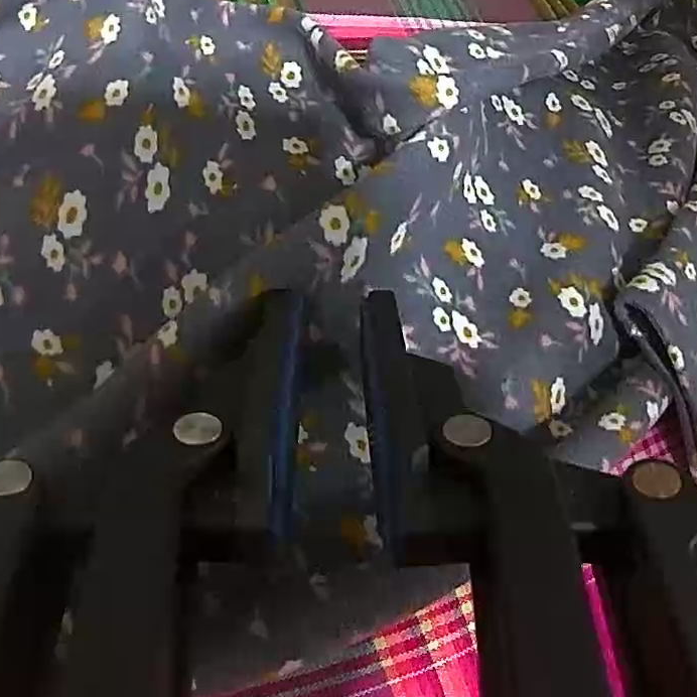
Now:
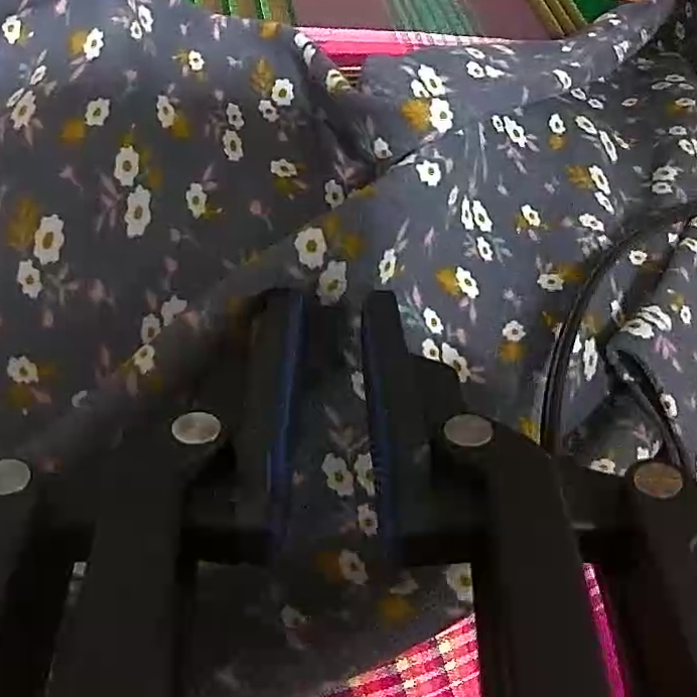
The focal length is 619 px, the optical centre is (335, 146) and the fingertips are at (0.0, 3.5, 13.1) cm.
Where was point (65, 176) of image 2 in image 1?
[87, 154]
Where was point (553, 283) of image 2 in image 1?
[556, 251]
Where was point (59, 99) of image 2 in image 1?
[79, 81]
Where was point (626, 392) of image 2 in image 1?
[633, 351]
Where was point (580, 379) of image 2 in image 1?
[587, 342]
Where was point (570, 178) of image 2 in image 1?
[568, 153]
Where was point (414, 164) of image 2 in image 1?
[424, 141]
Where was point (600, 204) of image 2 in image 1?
[598, 177]
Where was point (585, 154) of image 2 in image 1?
[582, 130]
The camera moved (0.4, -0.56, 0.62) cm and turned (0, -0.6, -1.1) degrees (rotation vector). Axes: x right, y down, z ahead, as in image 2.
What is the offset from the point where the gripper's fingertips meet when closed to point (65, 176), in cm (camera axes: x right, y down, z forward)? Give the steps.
Match in image 1: (87, 154)
Lens distortion: too large to triangulate
Estimated depth ≈ 12.1 cm
Right of the camera ≈ -5.6 cm
Down from the camera ≈ 0.6 cm
From the fingertips = (right, down, depth) - fingertips = (-5.6, 0.6, 12.1) - (0.0, 3.5, 13.1) = (-5.6, -2.9, -1.0) cm
If I closed now, would that point be between the fingertips? no
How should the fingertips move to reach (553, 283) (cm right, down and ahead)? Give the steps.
Match in image 1: (556, 251)
Lens distortion: too large to triangulate
Estimated depth ≈ 15.1 cm
Right of the camera ≈ 5.7 cm
Down from the camera ≈ 3.6 cm
From the fingertips = (right, down, depth) - fingertips = (5.7, 3.6, 15.1) - (0.0, 3.5, 13.1) = (5.7, 0.1, 2.0) cm
If I closed now, would that point be between the fingertips? no
